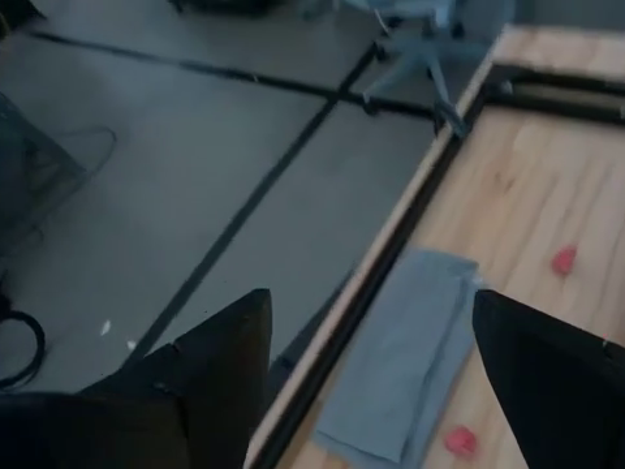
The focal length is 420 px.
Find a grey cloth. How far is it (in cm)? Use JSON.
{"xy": [414, 339], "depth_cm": 47.0}
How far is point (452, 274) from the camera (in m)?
0.491
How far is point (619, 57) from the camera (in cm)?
62.0
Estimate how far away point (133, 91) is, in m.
2.725
